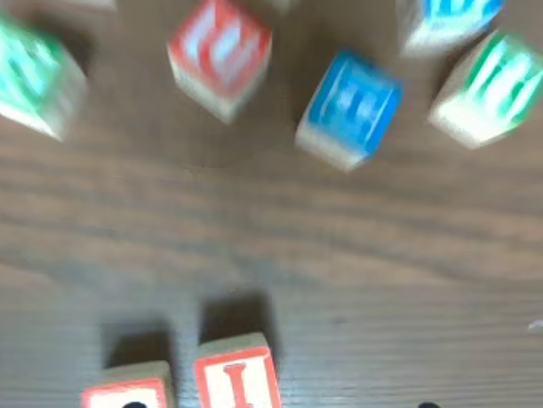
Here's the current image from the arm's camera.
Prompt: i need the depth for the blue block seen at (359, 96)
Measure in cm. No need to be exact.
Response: 20 cm from the camera.

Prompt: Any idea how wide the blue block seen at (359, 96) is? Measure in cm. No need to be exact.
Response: The blue block seen at (359, 96): about 3 cm.

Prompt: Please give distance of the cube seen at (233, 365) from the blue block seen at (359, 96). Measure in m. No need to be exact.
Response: approx 0.12 m

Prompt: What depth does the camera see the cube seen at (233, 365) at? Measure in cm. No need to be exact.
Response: Maybe 20 cm.

